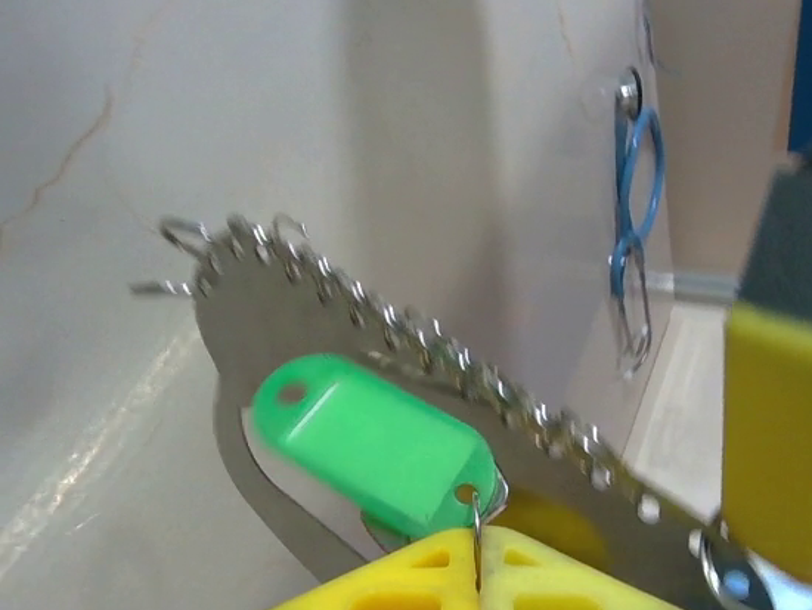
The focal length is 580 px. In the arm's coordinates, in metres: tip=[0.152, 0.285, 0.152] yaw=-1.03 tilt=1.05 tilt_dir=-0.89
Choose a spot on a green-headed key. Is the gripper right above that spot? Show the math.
Green-headed key: pixel (377, 448)
Going straight down, the gripper lands at: (393, 525)
Offset right in the image ~ 0.005 m, ignoring height (the point only appears left of the landing spot because of the viewpoint)
Offset up in the image ~ 0.010 m
Image right, in the arm's axes = (cos(yaw), sin(yaw)) = (cos(-1.03), sin(-1.03)) = (0.515, -0.857)
Image up, in the arm's axes = (-sin(yaw), cos(yaw)) = (0.857, 0.515)
Move = offset right * image right + offset up * image up = 0.005 * (0.515, -0.857) + 0.010 * (0.857, 0.515) = (0.011, 0.001) m
Goal = tip + move = (0.152, 0.285) + (0.011, 0.001) = (0.163, 0.286) m
Distance to move = sqrt(0.011**2 + 0.001**2) = 0.011 m
Lined up (within 0.02 m)? 0.011 < 0.02, so yes
